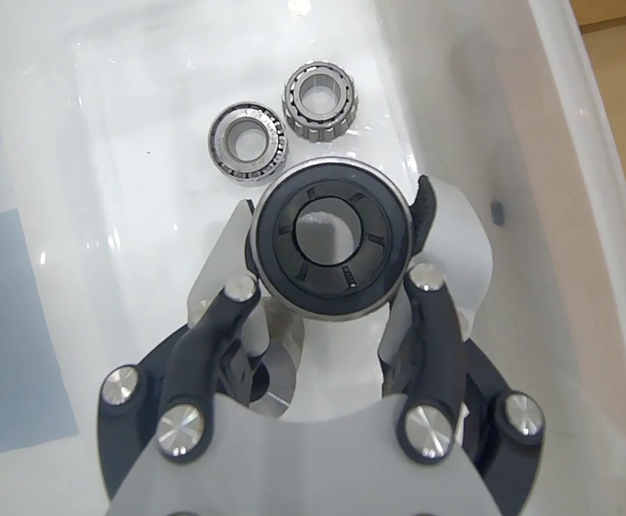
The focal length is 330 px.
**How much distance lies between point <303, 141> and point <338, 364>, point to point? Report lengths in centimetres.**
About 11.6 cm apart.

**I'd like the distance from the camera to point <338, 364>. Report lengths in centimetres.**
About 17.6 cm from the camera.

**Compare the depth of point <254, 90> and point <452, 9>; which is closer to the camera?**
Point <452, 9> is nearer.

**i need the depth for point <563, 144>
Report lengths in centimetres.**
Close to 7.2 cm.

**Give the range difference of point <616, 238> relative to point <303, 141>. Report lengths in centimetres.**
I'd say -9.3 cm.

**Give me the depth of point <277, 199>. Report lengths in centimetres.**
Looks like 10.4 cm.

